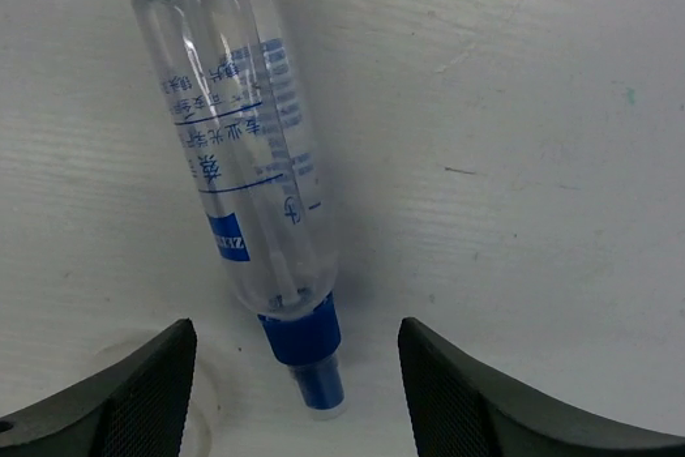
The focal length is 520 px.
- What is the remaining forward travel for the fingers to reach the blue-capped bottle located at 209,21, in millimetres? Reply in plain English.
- The axial distance from the jaws to the blue-capped bottle located at 209,21 is 29 mm.
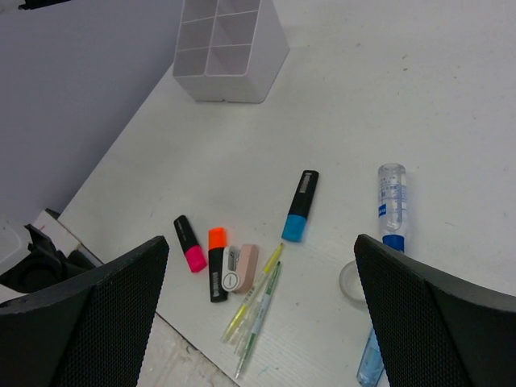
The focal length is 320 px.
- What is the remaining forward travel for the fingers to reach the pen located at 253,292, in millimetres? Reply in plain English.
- The axial distance from the jaws to the pen located at 253,292 is 85 mm.
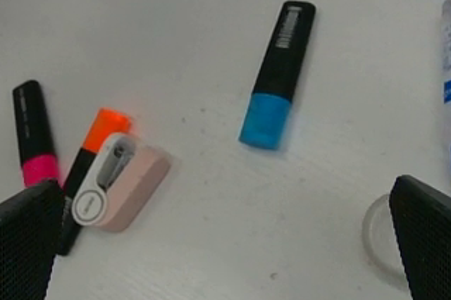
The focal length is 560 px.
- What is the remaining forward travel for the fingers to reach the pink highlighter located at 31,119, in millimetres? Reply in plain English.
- The axial distance from the jaws to the pink highlighter located at 31,119 is 182 mm.
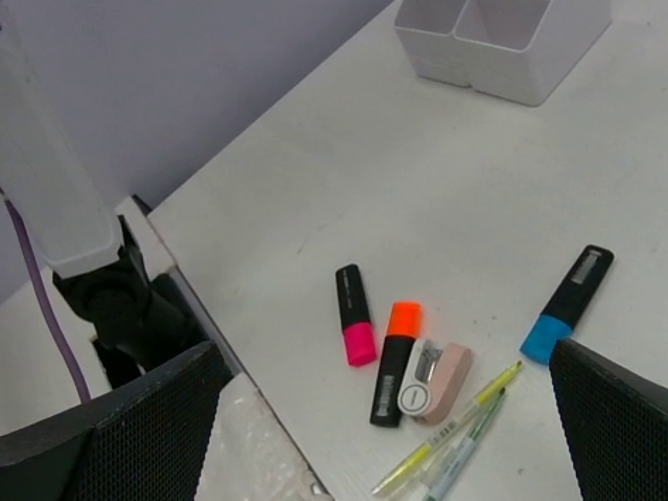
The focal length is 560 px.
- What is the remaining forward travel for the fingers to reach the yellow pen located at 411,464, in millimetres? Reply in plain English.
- The axial distance from the jaws to the yellow pen located at 411,464 is 71 mm.
